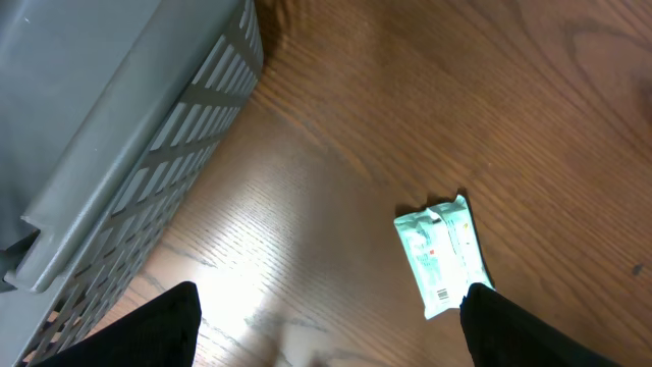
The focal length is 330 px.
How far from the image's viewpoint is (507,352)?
7.5 centimetres

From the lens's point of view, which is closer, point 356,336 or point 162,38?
point 162,38

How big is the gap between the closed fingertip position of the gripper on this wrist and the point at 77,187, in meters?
0.091

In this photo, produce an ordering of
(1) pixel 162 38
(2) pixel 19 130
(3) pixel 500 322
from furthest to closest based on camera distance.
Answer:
(2) pixel 19 130 > (1) pixel 162 38 > (3) pixel 500 322

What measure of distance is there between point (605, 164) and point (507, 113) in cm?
13.4

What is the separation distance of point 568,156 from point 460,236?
158 mm

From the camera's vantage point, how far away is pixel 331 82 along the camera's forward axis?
0.360m

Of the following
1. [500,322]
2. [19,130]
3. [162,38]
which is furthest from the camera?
[19,130]

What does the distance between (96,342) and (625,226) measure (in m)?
0.518

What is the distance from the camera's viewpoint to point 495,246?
392 millimetres

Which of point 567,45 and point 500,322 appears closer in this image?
point 500,322

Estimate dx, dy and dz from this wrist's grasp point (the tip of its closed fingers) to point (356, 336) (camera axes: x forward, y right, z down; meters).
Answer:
(0.311, 0.035, 0.155)

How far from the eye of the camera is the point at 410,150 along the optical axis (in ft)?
1.223

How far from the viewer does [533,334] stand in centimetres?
6.5

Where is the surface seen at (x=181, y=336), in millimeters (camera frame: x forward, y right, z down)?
(88, -39, 41)

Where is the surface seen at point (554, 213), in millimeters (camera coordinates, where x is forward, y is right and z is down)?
(387, 267, 35)

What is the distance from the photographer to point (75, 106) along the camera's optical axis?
1.133 feet

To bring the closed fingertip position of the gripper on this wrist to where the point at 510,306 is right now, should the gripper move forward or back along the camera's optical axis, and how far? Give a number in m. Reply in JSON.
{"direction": "back", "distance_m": 0.019}

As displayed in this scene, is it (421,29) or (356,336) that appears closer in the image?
(421,29)

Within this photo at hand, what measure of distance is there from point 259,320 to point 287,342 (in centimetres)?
4.5

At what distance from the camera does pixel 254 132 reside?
36.7 cm

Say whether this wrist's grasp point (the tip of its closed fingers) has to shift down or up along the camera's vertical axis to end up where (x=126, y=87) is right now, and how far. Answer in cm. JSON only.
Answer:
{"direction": "up", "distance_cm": 6.6}

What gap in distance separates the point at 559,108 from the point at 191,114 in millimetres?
389

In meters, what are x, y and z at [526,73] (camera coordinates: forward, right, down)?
(0.363, 0.219, -0.122)

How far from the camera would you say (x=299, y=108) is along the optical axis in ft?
1.194

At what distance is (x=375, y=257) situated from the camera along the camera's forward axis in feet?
1.282

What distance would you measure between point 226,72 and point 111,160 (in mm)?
103
